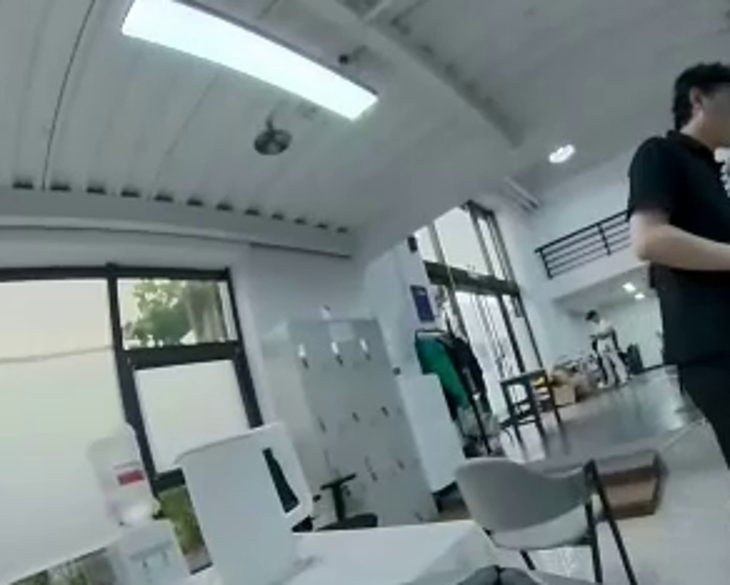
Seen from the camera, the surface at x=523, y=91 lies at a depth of 2.54 metres.
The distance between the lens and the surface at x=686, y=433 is 1.82 metres.
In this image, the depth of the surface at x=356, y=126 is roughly 2.71 metres.
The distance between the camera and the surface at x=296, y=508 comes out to 0.62 metres.
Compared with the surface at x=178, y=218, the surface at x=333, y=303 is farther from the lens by 0.85 metres.
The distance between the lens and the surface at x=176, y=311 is 3.06 metres.
